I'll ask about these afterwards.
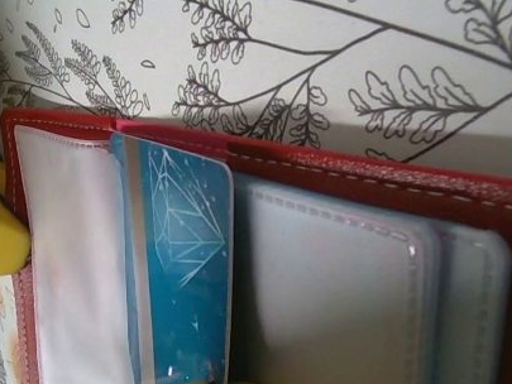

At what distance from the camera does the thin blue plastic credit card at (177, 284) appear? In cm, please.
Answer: approximately 10.0cm
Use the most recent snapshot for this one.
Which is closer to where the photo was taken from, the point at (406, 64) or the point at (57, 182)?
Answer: the point at (406, 64)
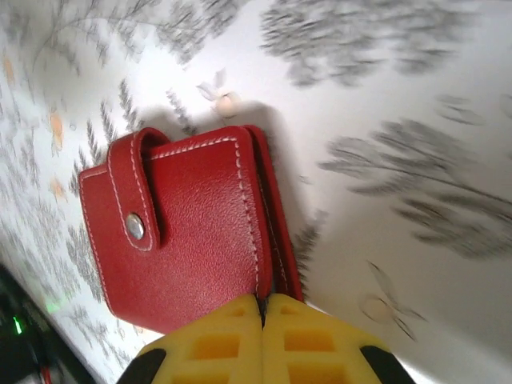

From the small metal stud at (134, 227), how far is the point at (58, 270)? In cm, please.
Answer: approximately 17.2cm
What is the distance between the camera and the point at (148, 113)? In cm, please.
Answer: approximately 12.1cm
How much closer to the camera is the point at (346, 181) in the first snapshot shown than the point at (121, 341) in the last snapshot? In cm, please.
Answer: 12.5cm
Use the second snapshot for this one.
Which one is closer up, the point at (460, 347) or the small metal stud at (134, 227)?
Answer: the point at (460, 347)
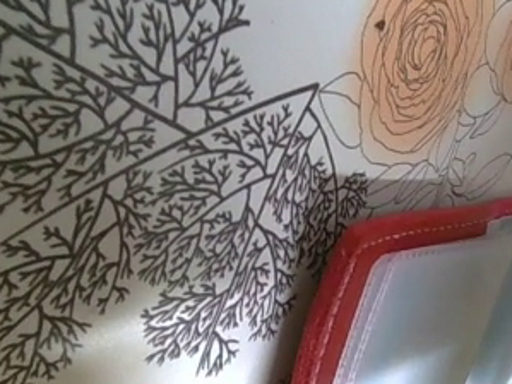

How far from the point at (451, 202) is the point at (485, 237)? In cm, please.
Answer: approximately 1.1cm
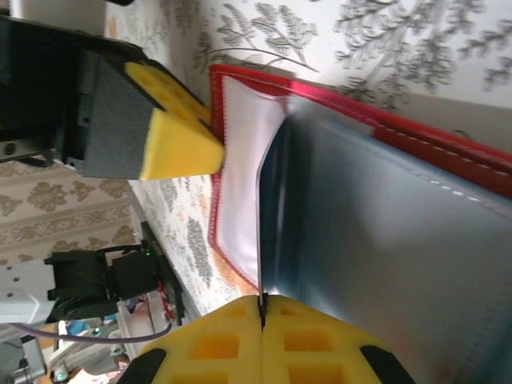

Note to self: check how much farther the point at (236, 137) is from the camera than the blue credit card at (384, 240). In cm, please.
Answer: approximately 6.0cm
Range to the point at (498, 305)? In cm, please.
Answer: approximately 6.2cm
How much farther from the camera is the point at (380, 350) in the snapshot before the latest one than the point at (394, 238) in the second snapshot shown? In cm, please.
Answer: 5.1cm
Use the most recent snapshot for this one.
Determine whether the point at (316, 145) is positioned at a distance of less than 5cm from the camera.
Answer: nope
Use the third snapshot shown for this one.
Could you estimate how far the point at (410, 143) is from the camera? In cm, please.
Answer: approximately 12.5cm
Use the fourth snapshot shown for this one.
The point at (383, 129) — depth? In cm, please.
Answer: approximately 7.8cm
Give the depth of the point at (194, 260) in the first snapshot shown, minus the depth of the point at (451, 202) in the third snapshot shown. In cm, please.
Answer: -5.2cm
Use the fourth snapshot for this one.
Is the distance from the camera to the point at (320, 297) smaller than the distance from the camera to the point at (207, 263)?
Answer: yep
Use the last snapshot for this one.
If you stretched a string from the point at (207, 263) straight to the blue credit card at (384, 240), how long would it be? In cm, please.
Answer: approximately 19.2cm
